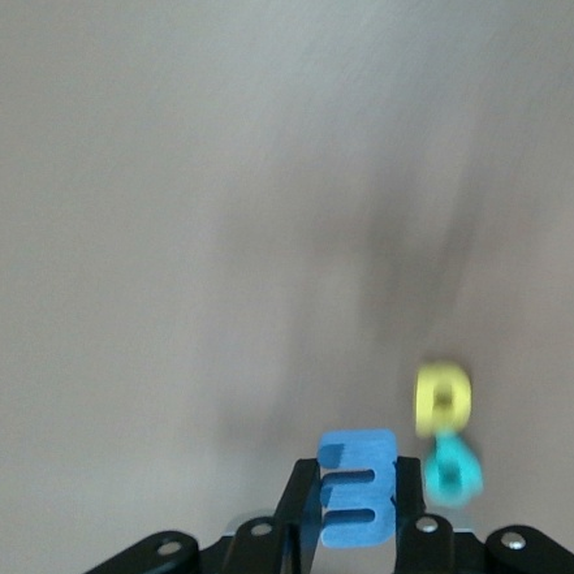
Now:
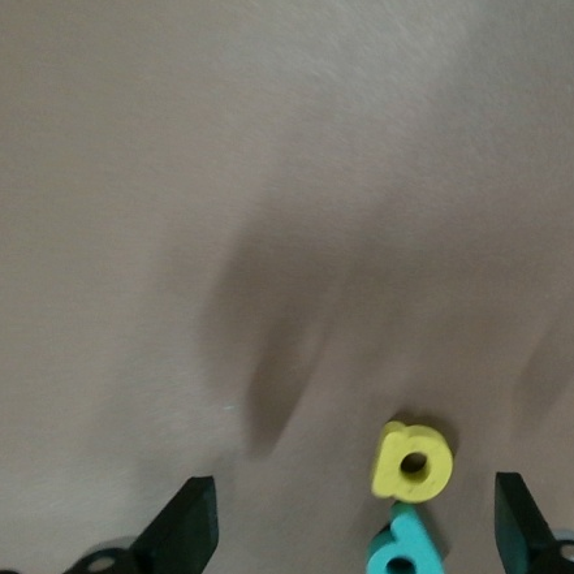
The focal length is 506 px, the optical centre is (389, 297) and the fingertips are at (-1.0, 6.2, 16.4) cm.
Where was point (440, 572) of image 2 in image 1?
[480, 478]
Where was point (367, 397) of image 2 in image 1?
[399, 348]
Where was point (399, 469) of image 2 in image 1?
[433, 405]
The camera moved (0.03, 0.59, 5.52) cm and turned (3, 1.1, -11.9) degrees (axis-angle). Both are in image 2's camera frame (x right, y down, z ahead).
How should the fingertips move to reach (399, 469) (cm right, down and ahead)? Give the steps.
Same point in image 1: (433, 405)
Lens distortion: small
Without the rotation = (433, 405) rotated by (-3, -1.1, 11.9) degrees = (398, 439)
Disparity in y = 439 - 469 = -30 px
Pixels from centre = 439 - 297 = 142 px
Depth = (focal length × move down - pixels from centre × move ahead) / disparity = (506 × 0.59 - 142 × 5.52) / (-30) = (298.54 - 783.84) / (-30) = -485.3 / (-30) = 16.2 cm
Right of the camera = (x - centre x) × depth / focal length = (399 - 389) × 16.2 / 506 = 0.3 cm
Down from the camera = (y - centre y) × depth / focal length = (469 - 297) × 16.2 / 506 = 5.5 cm
From the fingertips = (right, down, depth) - fingertips = (0.3, 5.5, 16.2) - (-1.0, 6.2, 16.4) = (1.3, -0.7, -0.2) cm
Would closing now pinch that exact spot? yes
